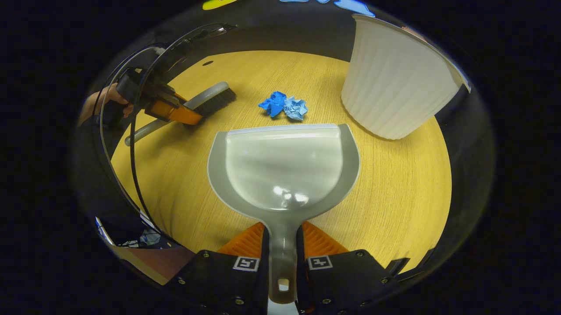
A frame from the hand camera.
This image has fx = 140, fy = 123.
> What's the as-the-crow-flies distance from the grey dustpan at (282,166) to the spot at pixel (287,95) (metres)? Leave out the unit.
0.176
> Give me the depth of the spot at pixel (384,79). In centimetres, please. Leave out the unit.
10.9
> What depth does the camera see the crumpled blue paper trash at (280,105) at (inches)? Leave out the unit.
8.4
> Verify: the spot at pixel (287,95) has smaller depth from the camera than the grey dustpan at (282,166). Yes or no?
No.
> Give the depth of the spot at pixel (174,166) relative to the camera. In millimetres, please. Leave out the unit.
205
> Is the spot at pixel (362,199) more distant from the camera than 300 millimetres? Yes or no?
No.
